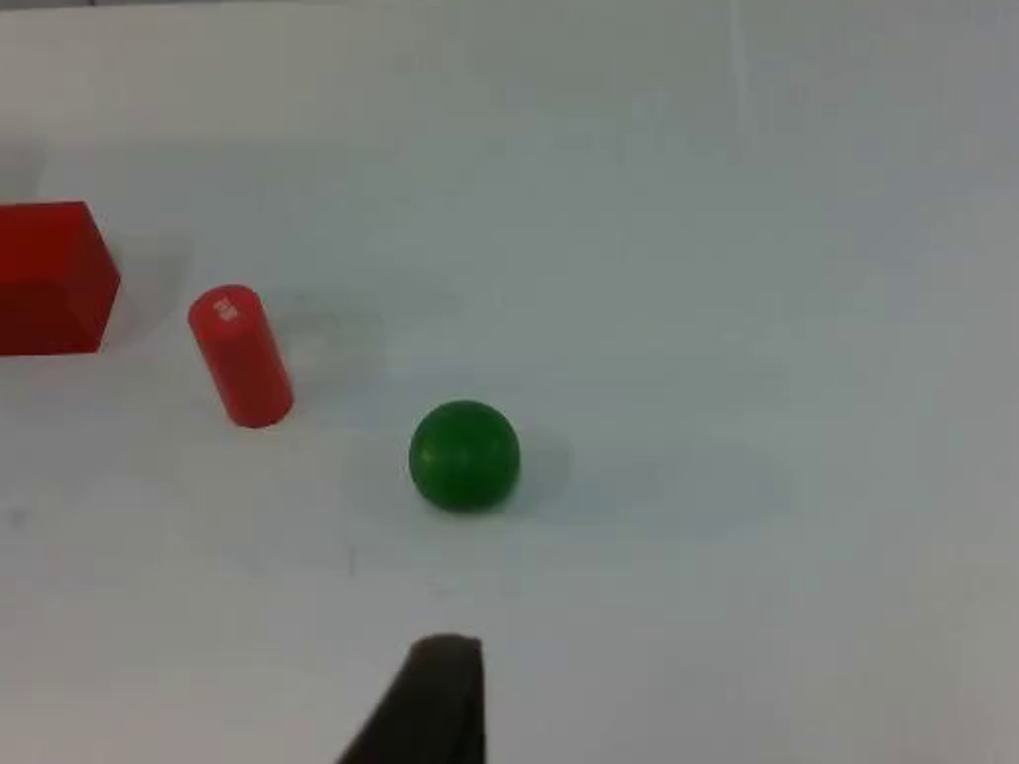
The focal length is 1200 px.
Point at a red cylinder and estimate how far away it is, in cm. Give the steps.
Location: (243, 358)
Edges: (208, 370), (274, 343)
Size in the image = sqrt((274 - 208)**2 + (370 - 343)**2) = 71 px
Physical size ~ 2.8 cm
Distance from the camera = focal length * physical size / size in the image = 1200 * 2.8 / 71 = 47.3 cm
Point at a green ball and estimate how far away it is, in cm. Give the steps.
Location: (463, 455)
Edges: (409, 457), (520, 457)
Size in the image = 520 - 409 = 111 px
Physical size ~ 4.3 cm
Distance from the camera = focal length * physical size / size in the image = 1200 * 4.3 / 111 = 46.5 cm
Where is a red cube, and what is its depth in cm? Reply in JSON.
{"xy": [34, 277], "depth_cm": 51.0}
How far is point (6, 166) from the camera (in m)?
0.640
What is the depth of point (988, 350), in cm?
51.9
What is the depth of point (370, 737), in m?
0.094
